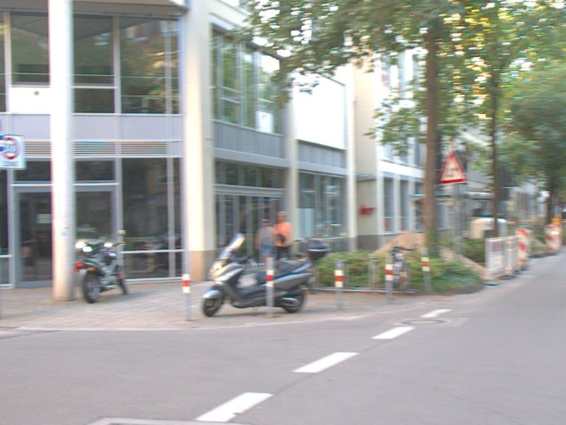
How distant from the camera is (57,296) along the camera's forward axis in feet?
64.0

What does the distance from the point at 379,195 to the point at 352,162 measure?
14.2ft

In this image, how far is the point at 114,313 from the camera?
16.2 meters

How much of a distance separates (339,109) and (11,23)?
571 inches

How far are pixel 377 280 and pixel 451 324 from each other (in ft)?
22.9

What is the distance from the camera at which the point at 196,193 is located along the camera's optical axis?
22.4 metres

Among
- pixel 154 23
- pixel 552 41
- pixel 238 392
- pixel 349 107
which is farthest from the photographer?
pixel 349 107

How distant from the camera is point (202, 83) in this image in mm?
22396

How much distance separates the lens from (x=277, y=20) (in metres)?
17.7

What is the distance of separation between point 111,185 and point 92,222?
3.17 feet

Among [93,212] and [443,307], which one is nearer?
[443,307]

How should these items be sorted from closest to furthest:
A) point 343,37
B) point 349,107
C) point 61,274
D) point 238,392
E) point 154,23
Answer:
1. point 238,392
2. point 343,37
3. point 61,274
4. point 154,23
5. point 349,107

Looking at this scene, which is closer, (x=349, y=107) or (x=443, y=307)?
(x=443, y=307)

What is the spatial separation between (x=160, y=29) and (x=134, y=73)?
295 centimetres

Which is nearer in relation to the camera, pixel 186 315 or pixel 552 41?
pixel 186 315

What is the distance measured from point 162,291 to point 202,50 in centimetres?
617

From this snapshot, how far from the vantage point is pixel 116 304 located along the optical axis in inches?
691

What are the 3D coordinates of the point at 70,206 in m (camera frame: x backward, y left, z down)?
(-18.40, 4.34, -0.12)

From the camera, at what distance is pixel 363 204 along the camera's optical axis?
126 feet

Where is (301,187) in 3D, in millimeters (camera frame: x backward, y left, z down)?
(-29766, -619, -795)

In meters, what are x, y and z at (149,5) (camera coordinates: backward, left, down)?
(-22.08, 3.29, -4.89)

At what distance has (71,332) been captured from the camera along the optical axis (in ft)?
44.8

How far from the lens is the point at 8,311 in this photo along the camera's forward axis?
16.7 metres
